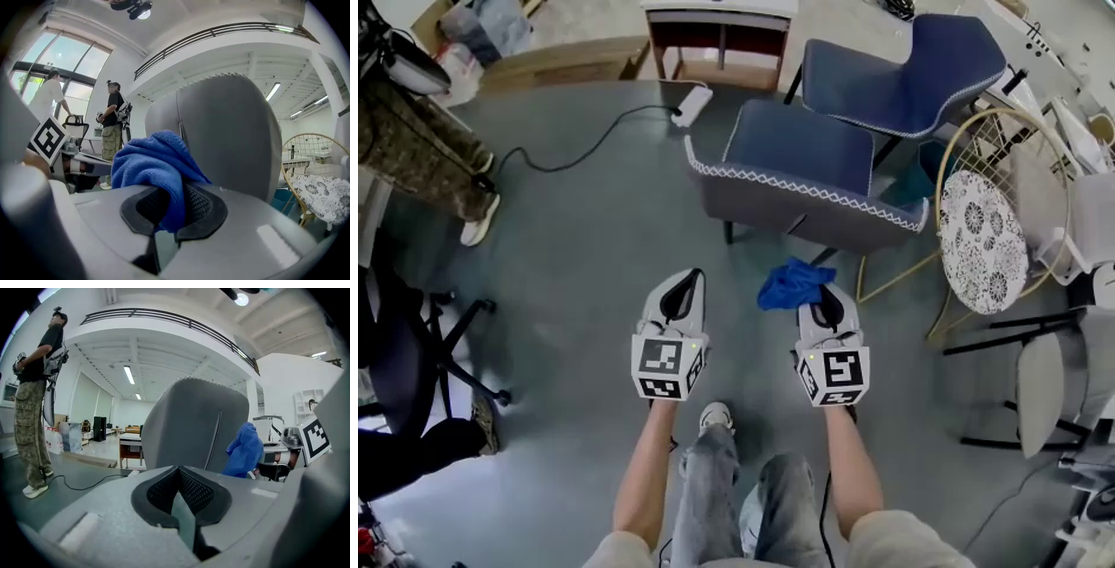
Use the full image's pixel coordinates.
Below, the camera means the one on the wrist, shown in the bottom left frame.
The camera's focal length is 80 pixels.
the spot at 119,385 depth from viewpoint (feet): 13
the spot at 236,359 depth from viewpoint (feet): 5
the spot at 140,377 depth from viewpoint (feet): 10
the spot at 211,371 depth from viewpoint (feet): 8
the spot at 141,358 depth from viewpoint (feet): 6
